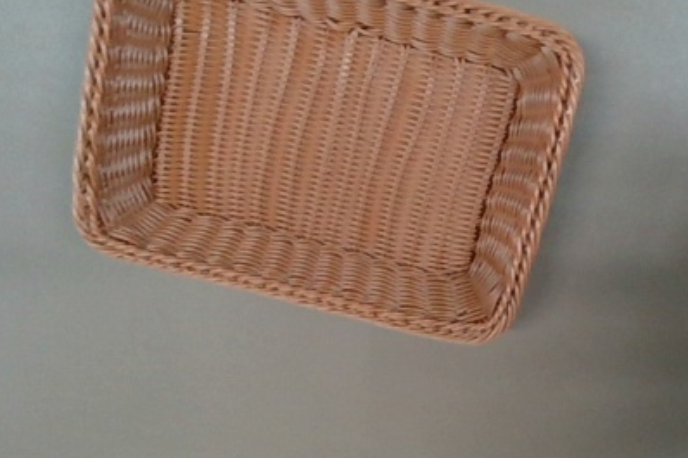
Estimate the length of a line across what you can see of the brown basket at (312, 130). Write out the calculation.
Real size ≈ 34.6 cm
Edge pixels: (87, 73), (552, 191)
Apparent size = √((552 - 87)² + (191 - 73)²) = 480 px
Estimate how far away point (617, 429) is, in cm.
61.5
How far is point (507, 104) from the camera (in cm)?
53.7
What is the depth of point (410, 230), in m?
0.564
